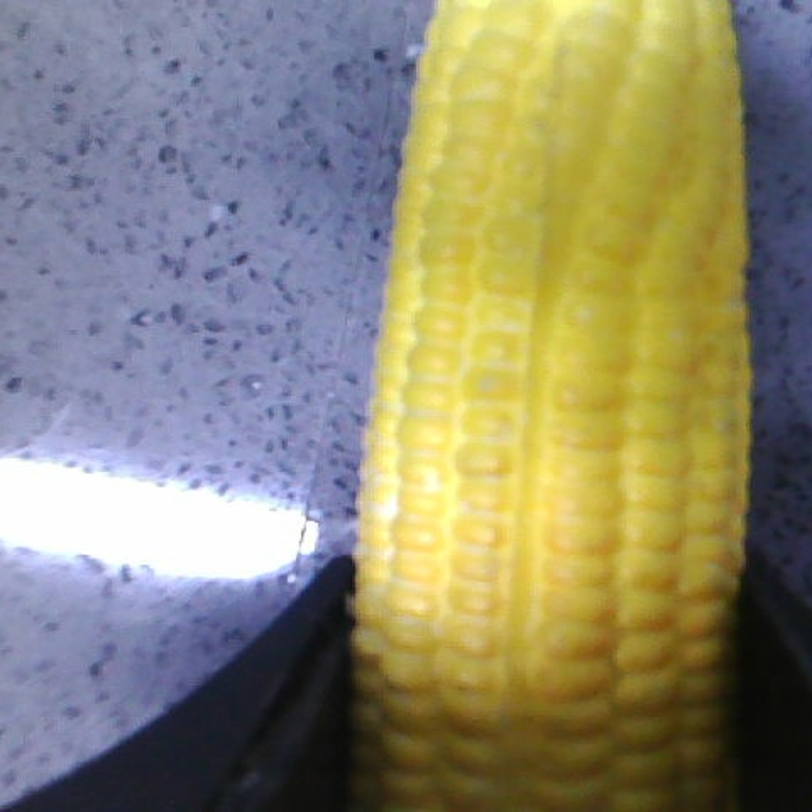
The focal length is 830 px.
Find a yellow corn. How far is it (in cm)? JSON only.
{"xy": [550, 550], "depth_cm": 8.7}
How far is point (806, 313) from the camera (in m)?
0.138
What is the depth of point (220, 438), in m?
0.133
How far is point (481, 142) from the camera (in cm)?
9.2
